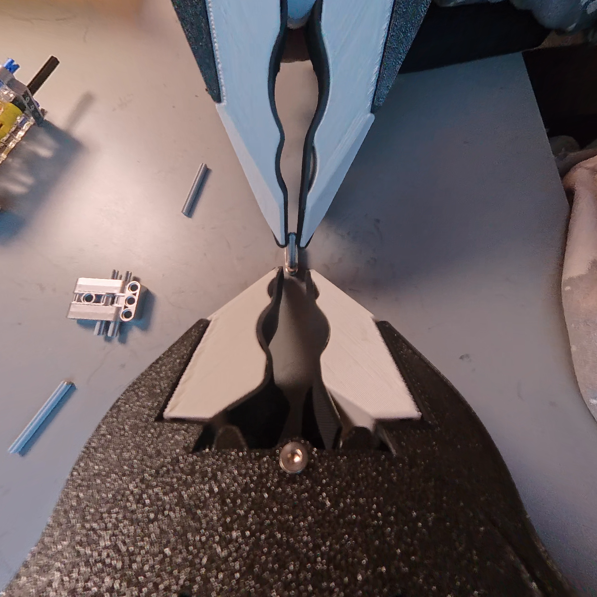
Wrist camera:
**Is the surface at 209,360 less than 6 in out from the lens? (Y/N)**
Y

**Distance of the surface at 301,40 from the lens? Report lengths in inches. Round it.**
5 in

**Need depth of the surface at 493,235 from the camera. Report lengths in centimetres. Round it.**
17 cm

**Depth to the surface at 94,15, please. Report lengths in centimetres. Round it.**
21 cm

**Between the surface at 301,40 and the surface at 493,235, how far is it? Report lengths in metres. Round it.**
0.16 m

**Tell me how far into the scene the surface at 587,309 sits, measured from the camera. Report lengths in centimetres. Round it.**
14 cm

